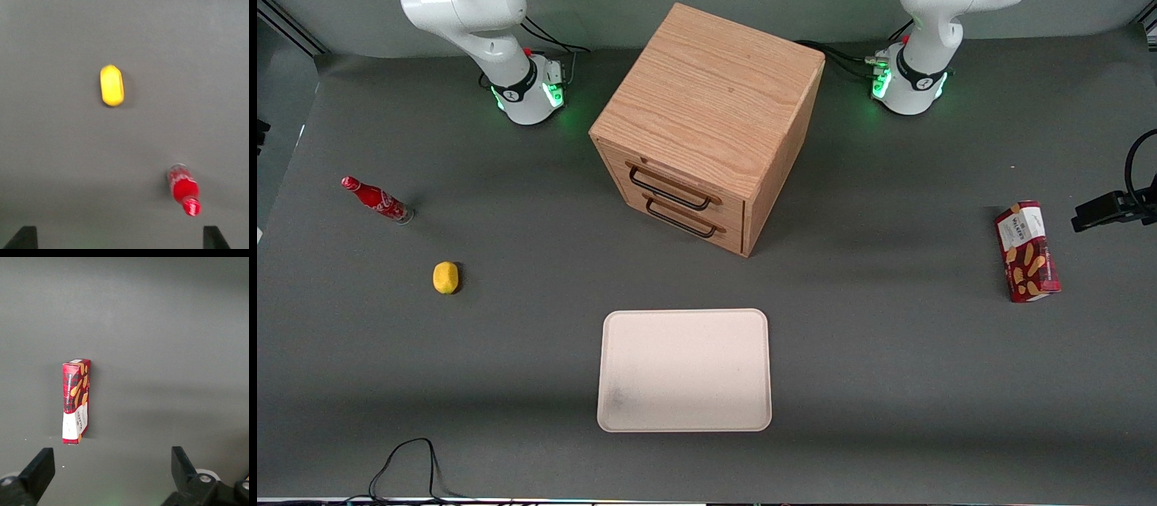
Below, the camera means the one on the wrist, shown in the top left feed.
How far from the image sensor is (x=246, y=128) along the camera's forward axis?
614 millimetres

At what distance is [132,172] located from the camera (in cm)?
63.8

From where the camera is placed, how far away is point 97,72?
2.010ft

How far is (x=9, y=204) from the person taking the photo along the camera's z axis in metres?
0.661

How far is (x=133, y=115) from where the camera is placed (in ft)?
2.038

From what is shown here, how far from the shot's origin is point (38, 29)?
1.989 ft

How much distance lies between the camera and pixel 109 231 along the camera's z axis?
66.0cm

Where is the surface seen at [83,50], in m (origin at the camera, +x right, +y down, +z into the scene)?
(-0.086, -0.157, 0.608)

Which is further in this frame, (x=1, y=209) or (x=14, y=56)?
(x=1, y=209)

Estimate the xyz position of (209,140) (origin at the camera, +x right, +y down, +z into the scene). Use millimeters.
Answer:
(190, 36, 621)

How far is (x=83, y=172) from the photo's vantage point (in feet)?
2.109

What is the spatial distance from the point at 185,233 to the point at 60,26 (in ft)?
1.784

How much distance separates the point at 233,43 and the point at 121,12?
0.806 ft

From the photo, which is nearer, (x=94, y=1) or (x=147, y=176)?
(x=94, y=1)

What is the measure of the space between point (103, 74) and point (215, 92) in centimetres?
24.4

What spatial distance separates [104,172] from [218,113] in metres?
0.286

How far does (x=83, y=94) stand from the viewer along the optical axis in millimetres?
620

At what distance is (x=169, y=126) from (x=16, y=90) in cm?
34.5

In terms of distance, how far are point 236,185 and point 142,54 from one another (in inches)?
14.34

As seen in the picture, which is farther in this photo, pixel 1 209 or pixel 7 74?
pixel 1 209

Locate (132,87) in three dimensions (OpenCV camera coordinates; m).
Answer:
(0.018, -0.080, 0.613)
